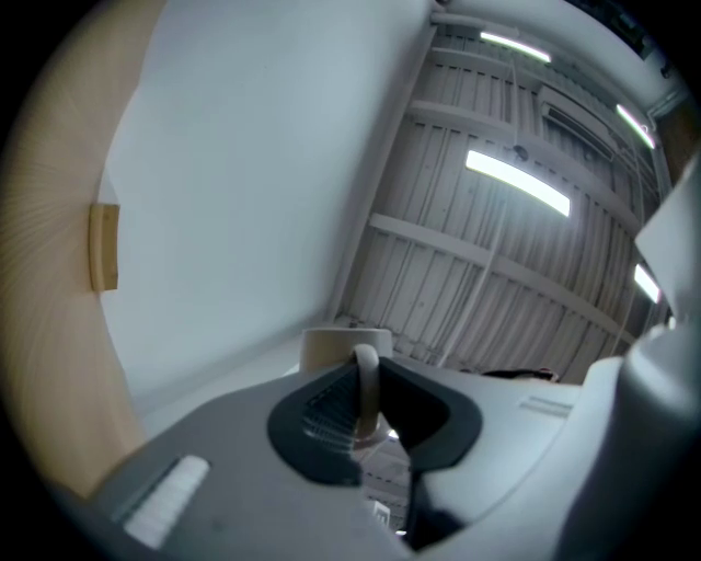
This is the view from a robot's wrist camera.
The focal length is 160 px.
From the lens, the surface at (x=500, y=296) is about 1565 mm away.
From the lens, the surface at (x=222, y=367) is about 743 mm away.
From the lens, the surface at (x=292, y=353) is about 1199 mm away.
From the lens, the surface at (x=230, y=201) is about 577 mm away.
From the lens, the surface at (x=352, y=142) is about 1134 mm away.
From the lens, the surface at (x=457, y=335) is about 1446 mm away.
